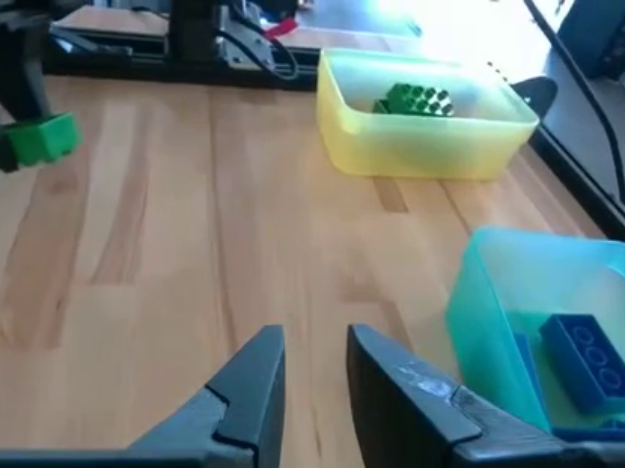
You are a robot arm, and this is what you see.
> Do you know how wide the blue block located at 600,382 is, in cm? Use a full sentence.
To grasp the blue block located at 600,382, the gripper must open about 4.1 cm.
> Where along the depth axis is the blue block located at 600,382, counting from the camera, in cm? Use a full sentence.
From the viewpoint of this photo, the blue block located at 600,382 is 29.5 cm away.
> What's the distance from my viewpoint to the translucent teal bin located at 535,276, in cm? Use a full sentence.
The z-distance from the camera to the translucent teal bin located at 535,276 is 33.5 cm.
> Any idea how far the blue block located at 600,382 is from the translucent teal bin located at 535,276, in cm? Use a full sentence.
The translucent teal bin located at 535,276 lies at a distance from the blue block located at 600,382 of about 7.8 cm.
